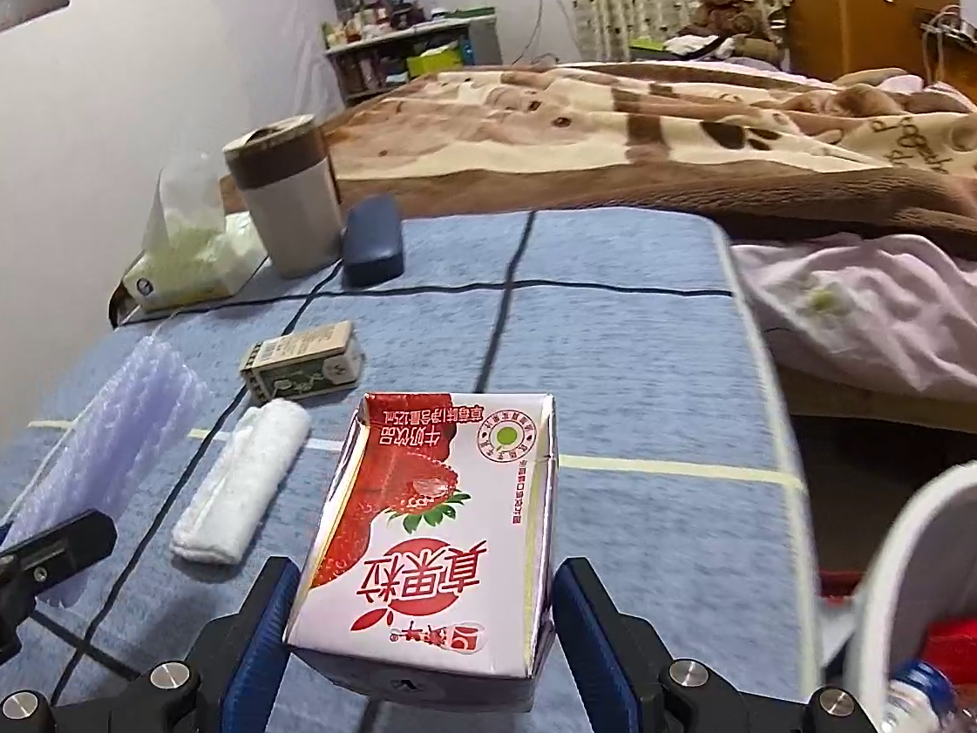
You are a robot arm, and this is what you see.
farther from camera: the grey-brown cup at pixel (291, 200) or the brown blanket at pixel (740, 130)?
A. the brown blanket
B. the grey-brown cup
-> A
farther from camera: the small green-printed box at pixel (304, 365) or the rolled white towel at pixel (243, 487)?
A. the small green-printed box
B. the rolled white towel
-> A
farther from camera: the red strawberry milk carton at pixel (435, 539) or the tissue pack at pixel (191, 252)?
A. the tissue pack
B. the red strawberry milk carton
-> A
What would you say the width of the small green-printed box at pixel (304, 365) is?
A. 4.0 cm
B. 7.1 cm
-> A
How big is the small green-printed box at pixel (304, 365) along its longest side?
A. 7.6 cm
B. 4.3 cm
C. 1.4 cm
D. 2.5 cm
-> A
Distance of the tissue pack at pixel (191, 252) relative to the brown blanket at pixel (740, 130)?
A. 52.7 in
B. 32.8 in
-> B
